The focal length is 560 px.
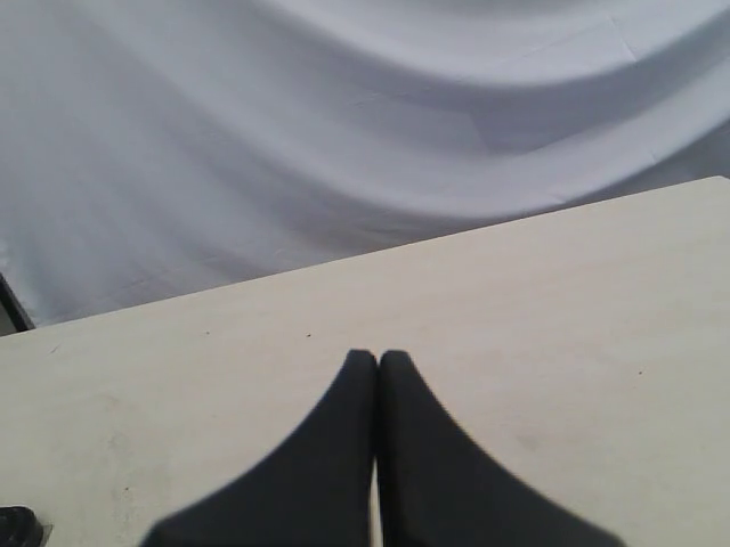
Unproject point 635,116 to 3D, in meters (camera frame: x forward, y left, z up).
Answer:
(1.252, -0.601, 0.294)

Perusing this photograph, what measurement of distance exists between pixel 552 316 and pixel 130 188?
1010 mm

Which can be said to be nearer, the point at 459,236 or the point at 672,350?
the point at 672,350

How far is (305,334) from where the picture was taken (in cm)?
57.3

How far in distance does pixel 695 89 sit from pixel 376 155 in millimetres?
708

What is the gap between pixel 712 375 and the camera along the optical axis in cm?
40.1

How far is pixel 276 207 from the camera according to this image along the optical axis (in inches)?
49.39

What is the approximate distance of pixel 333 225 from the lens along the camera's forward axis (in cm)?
127.7

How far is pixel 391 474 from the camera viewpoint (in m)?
0.085

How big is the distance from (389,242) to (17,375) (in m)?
0.823

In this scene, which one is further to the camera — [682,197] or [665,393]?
[682,197]

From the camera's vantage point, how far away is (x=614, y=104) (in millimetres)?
1227

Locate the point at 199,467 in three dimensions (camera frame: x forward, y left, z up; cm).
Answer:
(43.0, 12.5, -16.6)

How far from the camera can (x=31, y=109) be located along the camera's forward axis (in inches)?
45.10

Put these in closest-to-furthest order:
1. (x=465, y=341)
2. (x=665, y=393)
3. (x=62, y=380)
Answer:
(x=665, y=393) → (x=465, y=341) → (x=62, y=380)

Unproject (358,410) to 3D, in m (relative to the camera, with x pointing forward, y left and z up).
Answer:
(0.090, 0.001, -0.026)

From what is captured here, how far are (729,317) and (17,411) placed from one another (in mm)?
651

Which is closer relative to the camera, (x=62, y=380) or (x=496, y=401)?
(x=496, y=401)

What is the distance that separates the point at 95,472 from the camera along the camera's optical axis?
452 millimetres

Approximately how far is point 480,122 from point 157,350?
859mm

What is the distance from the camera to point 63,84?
1.125m

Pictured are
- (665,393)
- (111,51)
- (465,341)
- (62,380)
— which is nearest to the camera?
(665,393)

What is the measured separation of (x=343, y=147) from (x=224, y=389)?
0.779 m
